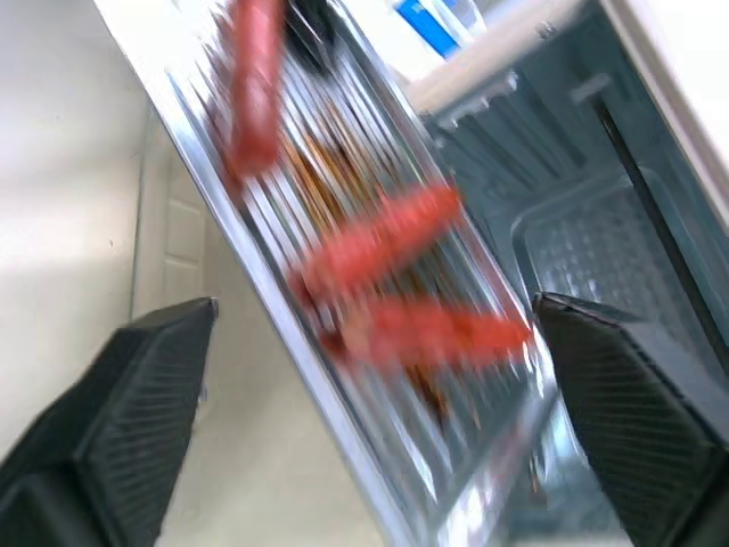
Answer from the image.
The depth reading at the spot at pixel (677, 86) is 18.3 centimeters.
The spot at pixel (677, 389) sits 6.1 centimeters from the camera.
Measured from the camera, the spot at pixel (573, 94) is 27.0 centimeters away.
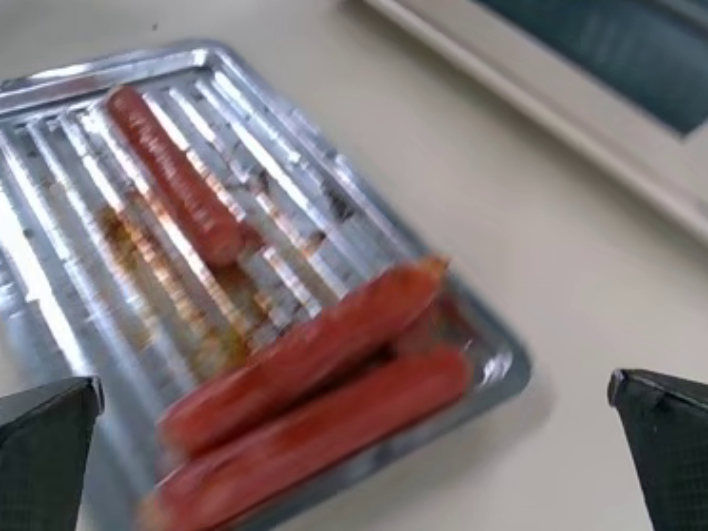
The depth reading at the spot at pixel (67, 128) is 31.7 centimeters.
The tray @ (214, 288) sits 26.1 centimeters from the camera.
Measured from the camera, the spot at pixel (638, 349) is 26.1 centimeters away.
